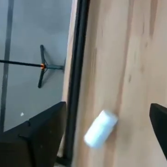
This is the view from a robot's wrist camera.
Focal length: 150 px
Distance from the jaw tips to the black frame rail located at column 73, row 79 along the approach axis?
Approximately 22.6 cm

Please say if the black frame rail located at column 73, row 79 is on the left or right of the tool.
Left

